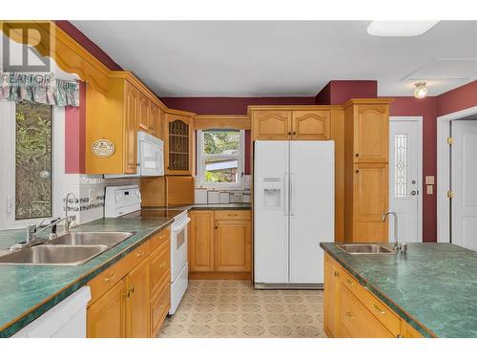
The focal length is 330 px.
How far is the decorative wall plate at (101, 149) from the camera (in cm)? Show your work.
Edges: (91, 148), (114, 148)
Physical size ≈ 20.1 cm
Size in pixels = 114 − 91 = 23 px
Distance from the camera = focal length × physical size ÷ size in pixels = 330 × 20.1 ÷ 23 = 288.4 cm
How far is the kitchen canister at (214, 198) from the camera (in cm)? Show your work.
Edges: (213, 190), (213, 204)
Physical size ≈ 19.8 cm
Size in pixels = 204 − 190 = 14 px
Distance from the camera = focal length × physical size ÷ size in pixels = 330 × 19.8 ÷ 14 = 466.7 cm
